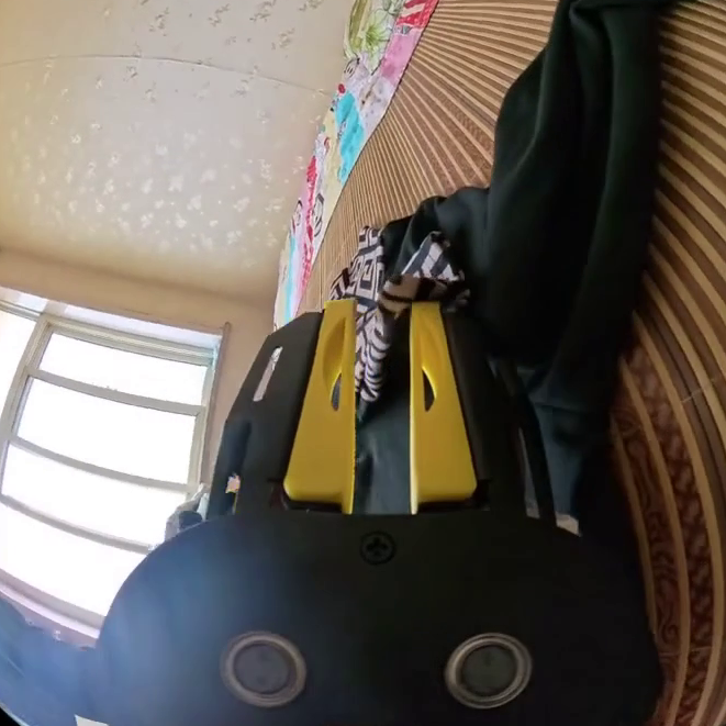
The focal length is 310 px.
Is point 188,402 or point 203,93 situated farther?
point 188,402

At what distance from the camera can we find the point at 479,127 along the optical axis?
0.18 metres

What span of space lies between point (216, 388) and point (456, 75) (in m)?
1.78

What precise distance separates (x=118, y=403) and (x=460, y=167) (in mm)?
2198

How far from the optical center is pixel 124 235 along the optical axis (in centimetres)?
139.8

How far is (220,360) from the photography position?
172.4 centimetres

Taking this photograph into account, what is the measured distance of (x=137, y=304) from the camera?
1662mm

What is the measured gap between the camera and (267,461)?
2.72 inches

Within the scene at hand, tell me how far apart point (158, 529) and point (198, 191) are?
5.999ft

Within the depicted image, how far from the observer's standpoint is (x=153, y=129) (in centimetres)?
89.5

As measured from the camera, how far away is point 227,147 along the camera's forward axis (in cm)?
104.3

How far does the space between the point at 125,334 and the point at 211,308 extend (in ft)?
2.18

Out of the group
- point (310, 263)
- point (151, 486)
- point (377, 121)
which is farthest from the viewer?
point (151, 486)

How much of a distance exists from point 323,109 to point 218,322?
4.585ft

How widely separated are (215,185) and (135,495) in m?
1.75

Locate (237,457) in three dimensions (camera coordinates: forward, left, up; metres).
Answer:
(0.071, 0.031, -0.024)

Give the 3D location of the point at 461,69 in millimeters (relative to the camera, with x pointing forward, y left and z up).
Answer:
(192, -94, 271)

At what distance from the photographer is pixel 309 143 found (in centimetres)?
105.8

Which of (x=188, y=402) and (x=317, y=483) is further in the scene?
(x=188, y=402)

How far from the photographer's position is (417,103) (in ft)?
0.90

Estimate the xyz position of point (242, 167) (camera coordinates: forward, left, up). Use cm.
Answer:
(114.0, 56.4, 86.1)

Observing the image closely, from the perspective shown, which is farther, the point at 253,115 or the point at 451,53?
the point at 253,115

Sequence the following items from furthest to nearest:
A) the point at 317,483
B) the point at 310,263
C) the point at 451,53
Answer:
1. the point at 310,263
2. the point at 451,53
3. the point at 317,483
